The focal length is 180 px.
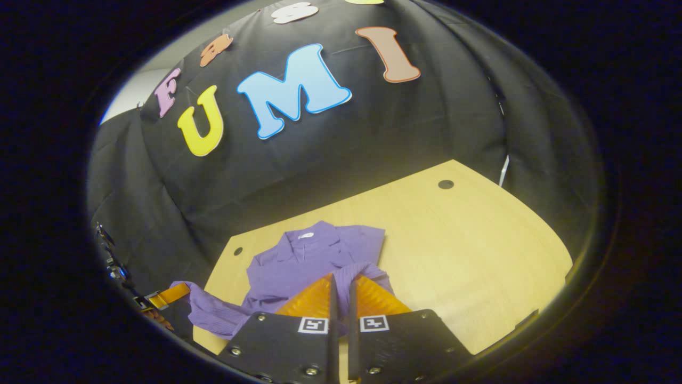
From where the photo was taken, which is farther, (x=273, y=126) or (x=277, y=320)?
(x=273, y=126)

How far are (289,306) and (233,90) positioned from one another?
72.9 cm

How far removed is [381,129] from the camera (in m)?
0.513

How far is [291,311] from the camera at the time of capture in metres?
0.078

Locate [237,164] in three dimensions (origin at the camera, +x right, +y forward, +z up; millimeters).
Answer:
(-411, 573, 146)

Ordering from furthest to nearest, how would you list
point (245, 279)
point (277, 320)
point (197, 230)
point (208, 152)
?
point (197, 230) → point (208, 152) → point (245, 279) → point (277, 320)

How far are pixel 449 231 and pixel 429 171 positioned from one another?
32.0 centimetres

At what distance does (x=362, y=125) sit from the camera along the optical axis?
0.502 m

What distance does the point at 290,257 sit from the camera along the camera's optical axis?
45.9cm

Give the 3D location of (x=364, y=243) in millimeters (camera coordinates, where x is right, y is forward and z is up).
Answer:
(52, 394, -127)

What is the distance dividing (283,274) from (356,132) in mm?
526

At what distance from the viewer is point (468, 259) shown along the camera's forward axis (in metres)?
0.261

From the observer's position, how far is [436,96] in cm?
44.0

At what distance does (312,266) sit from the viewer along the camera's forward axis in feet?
1.291

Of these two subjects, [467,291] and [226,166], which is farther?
[226,166]

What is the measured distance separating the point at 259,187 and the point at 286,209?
0.495 feet

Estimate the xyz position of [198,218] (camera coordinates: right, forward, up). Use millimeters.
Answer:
(-825, 715, -144)

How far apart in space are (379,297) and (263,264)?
0.488 meters

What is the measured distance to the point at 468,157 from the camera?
0.540 metres

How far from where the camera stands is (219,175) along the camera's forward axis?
1.948ft

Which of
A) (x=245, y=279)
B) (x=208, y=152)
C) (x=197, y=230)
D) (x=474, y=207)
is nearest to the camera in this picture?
(x=474, y=207)

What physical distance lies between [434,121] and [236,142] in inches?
28.95

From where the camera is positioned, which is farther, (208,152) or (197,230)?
(197,230)
